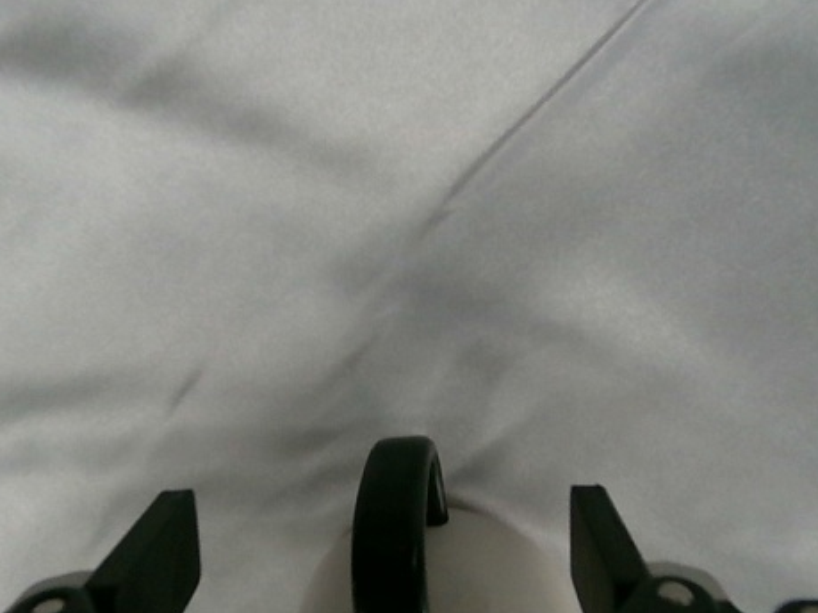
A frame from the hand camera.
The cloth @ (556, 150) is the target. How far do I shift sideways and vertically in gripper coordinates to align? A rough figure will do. Move the gripper 2 in right and 3 in up.
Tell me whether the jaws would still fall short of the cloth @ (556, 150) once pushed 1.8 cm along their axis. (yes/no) Yes.
